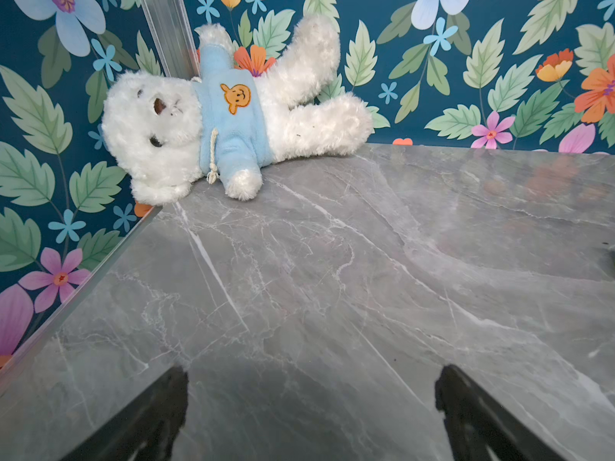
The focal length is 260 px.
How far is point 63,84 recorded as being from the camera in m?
0.26

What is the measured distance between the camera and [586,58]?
0.32 metres

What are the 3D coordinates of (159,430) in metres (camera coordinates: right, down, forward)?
(-0.037, 0.047, 0.066)

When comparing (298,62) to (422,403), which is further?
(298,62)

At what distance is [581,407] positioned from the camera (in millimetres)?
147

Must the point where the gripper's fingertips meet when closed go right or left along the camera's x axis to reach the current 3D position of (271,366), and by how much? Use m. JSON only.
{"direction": "left", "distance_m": 0.028}

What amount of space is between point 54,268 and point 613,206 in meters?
0.59

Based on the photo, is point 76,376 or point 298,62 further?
point 298,62

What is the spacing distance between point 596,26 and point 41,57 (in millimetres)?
603

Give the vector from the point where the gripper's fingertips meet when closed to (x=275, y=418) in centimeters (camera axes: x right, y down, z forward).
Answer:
(-2.3, 5.4, 6.0)

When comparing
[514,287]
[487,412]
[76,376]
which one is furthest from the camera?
[514,287]

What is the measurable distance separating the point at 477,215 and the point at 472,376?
0.17 metres

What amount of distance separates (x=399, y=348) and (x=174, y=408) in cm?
15.0

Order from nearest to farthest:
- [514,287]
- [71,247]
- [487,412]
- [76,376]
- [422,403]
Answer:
[487,412] → [422,403] → [76,376] → [514,287] → [71,247]

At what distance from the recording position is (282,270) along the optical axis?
0.23 metres

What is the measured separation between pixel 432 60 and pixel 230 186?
32.3cm

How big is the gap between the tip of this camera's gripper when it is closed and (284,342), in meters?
0.10

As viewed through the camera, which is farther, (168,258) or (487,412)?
(168,258)

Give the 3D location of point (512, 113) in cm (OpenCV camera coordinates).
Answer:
(30.4, -16.1, 36.8)

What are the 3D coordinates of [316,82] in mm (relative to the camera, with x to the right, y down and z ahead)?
(13, -187, 349)

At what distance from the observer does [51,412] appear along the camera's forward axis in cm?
16.5

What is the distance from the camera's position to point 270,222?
0.919ft

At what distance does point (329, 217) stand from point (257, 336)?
139 millimetres

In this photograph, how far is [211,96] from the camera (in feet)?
1.00

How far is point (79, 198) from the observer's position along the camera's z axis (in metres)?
0.28

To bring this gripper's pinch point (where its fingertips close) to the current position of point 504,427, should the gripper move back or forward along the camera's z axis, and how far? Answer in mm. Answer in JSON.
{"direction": "back", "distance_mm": 32}

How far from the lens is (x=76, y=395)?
0.17m
